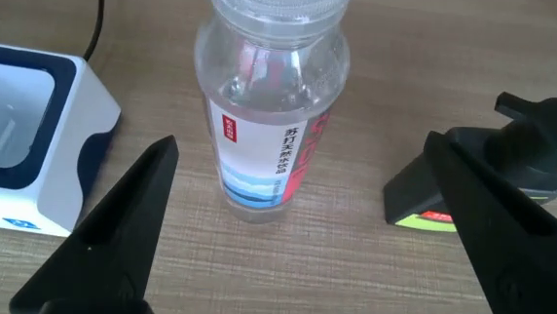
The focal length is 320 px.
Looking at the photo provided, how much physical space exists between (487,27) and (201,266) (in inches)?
16.19

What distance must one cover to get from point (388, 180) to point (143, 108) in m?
0.233

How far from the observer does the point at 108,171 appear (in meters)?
0.259

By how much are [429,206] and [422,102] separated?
157 mm

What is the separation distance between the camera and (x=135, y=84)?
0.979 ft

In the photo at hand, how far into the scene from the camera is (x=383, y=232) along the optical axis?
26.9 centimetres

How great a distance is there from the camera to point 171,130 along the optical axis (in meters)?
0.285

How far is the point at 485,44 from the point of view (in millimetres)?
366

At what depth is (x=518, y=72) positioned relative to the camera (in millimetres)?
353

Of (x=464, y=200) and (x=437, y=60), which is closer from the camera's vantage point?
(x=464, y=200)

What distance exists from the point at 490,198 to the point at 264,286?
191 millimetres

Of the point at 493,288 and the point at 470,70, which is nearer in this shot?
the point at 493,288

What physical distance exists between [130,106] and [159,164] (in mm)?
212

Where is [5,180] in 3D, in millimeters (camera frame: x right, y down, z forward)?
(-166, 15, 188)

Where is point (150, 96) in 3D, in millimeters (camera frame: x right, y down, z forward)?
(-120, -57, 295)

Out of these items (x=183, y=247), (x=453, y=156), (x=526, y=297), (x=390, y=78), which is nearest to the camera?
(x=526, y=297)

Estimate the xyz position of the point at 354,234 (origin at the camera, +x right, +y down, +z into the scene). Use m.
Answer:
(0.065, 0.065, 0.266)

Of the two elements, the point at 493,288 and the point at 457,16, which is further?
the point at 457,16

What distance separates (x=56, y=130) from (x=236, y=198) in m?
0.128

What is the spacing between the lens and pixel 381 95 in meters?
0.324

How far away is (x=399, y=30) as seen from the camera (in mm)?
358

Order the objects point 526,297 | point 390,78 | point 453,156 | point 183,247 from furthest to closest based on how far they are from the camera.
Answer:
point 390,78 > point 183,247 > point 453,156 > point 526,297

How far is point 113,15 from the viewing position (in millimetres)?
331
